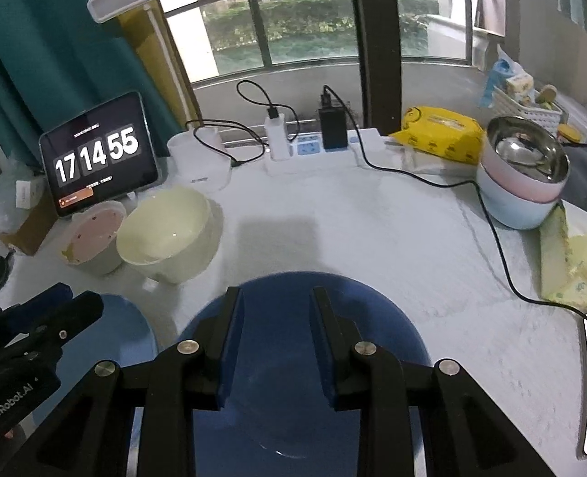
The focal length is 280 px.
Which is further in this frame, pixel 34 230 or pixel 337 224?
pixel 34 230

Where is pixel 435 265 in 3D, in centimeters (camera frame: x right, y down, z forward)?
(15.2, 3.1, 27.2)

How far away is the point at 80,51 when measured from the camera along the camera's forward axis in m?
0.310

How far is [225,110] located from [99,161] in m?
1.607

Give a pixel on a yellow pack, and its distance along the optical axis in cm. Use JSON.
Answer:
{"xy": [439, 131], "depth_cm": 33.6}

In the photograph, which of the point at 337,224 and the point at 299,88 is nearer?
the point at 337,224

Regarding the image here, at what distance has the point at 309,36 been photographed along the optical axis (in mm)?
1521

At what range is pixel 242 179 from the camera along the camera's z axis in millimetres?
428

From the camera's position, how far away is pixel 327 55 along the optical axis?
1.605m

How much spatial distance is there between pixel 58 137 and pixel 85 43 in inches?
7.39

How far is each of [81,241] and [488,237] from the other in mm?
551

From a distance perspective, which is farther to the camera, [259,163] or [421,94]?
[421,94]

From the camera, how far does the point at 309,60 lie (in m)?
1.650

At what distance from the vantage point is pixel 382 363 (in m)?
0.074

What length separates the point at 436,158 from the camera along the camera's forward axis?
0.358 metres

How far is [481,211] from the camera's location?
0.303 metres

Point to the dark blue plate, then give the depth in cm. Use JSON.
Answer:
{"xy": [274, 401], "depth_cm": 19.9}

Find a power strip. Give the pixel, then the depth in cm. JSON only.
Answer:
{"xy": [311, 150], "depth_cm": 40.9}

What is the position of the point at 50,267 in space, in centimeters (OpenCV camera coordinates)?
(-41.5, 5.8, 34.6)

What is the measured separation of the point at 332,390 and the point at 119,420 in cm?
6.0
